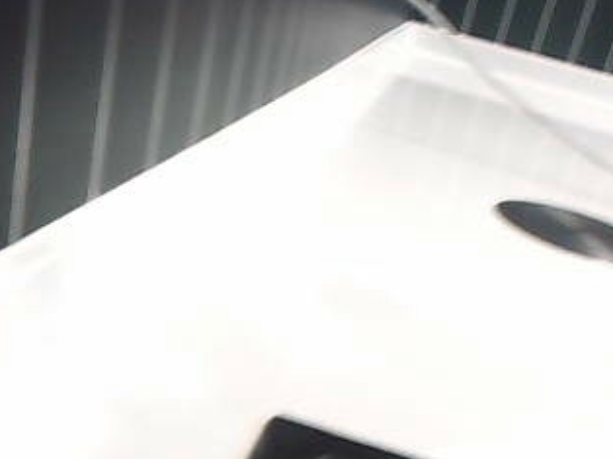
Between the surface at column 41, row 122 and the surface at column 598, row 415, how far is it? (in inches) 13.0
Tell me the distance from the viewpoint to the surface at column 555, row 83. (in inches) 72.6
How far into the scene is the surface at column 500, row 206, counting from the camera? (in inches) 34.8
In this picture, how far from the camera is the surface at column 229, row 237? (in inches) 24.1
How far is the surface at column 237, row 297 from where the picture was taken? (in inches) 20.5
